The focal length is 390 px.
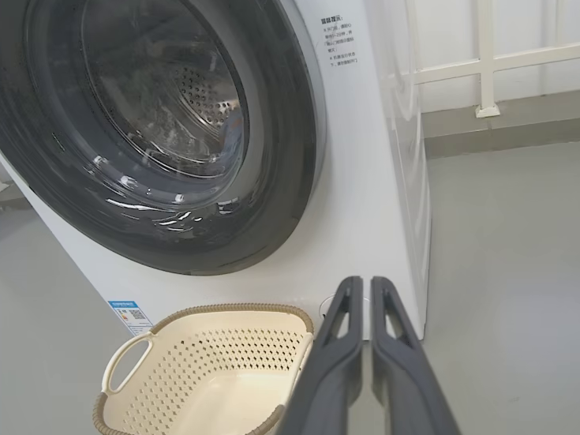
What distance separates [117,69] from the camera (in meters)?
0.59

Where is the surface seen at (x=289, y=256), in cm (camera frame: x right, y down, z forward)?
(0.1, 5.7, 56.1)

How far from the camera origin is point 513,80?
3.726ft

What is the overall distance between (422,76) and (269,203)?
0.89m

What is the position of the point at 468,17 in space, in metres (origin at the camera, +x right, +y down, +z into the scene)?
(0.506, -0.572, 1.035)

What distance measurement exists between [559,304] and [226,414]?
56.2cm

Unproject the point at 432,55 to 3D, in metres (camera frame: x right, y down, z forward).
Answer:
(0.432, -0.492, 1.121)

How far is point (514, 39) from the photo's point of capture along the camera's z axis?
103.4cm

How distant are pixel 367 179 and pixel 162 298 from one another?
442 mm

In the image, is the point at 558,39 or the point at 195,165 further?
the point at 558,39

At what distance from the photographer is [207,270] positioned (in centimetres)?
57.2

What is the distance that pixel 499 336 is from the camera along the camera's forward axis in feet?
1.82

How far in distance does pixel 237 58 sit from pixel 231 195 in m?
0.17

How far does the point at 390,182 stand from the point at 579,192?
655 millimetres

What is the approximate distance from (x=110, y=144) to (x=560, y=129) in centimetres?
112.0

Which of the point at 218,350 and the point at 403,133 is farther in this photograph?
the point at 218,350

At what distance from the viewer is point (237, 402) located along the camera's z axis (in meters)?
0.63

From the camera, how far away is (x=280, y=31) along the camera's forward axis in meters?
0.35

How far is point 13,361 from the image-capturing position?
0.94 metres

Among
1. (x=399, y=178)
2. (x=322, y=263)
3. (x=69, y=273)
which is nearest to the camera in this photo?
(x=399, y=178)

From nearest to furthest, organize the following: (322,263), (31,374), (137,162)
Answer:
(322,263) → (137,162) → (31,374)

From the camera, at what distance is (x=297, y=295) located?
601mm

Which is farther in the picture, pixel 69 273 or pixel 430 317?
pixel 69 273
